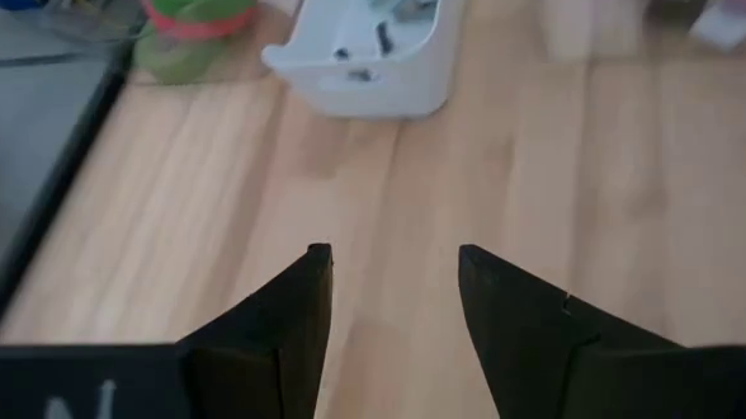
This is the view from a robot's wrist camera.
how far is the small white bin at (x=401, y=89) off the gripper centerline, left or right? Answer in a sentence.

Centering the tool tip on the small white bin calls for a sideways translation of 0.019 metres to the right.

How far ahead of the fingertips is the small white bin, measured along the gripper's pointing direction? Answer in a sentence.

The along-axis distance from the fingertips to the small white bin works out to 0.216 metres.

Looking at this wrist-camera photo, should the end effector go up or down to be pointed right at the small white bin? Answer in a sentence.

Per the wrist feed, pointing the jaws at the small white bin needs a move up.

